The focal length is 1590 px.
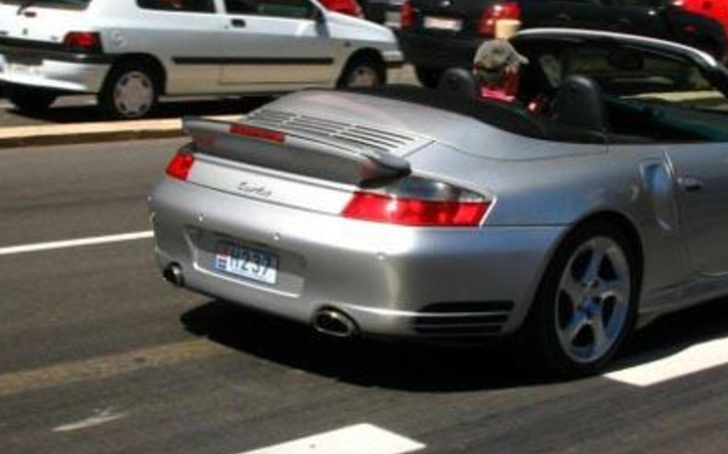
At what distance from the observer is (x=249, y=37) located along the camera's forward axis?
49.1ft

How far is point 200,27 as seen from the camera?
47.9ft

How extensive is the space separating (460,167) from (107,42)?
813cm

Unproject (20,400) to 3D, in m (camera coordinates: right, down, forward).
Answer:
(-1.33, 0.67, 6.19)

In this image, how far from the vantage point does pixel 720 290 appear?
24.6 feet

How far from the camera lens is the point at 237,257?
21.8 ft

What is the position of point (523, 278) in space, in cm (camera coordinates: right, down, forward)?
(64, 21, 635)

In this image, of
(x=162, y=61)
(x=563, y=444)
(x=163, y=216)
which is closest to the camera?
(x=563, y=444)

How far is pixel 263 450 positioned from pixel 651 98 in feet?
10.2

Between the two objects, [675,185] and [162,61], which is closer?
[675,185]

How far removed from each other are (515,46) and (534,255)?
2.44 metres

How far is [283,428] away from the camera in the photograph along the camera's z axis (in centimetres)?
595

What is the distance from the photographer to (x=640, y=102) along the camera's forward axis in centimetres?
777

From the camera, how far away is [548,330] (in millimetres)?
6552

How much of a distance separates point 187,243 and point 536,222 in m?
1.55

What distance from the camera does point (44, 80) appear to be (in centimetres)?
1409

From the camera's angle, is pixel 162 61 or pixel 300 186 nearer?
pixel 300 186

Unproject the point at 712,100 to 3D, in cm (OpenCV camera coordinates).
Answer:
(174, -63, 787)

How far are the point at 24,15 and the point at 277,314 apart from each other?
8461 millimetres

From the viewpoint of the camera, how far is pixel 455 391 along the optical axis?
6.55 metres

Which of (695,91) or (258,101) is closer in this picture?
(695,91)

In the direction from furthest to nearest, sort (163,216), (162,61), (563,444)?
1. (162,61)
2. (163,216)
3. (563,444)

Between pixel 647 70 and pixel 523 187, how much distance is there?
1714mm
